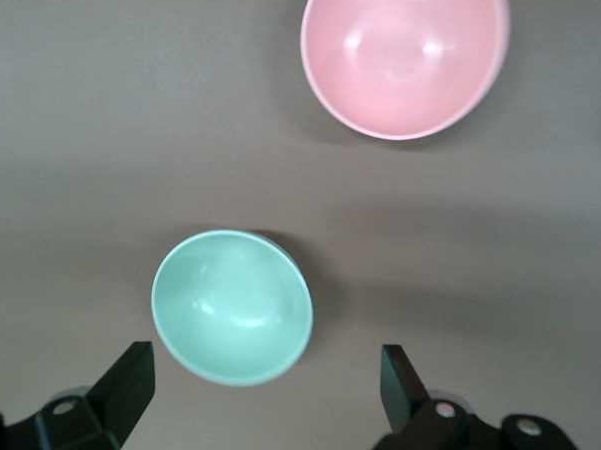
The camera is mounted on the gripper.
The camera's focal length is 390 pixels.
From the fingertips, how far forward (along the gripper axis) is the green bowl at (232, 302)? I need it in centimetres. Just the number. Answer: 19.3
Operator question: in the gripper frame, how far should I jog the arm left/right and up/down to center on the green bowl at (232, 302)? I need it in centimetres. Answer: 4.7 left, 4.7 down
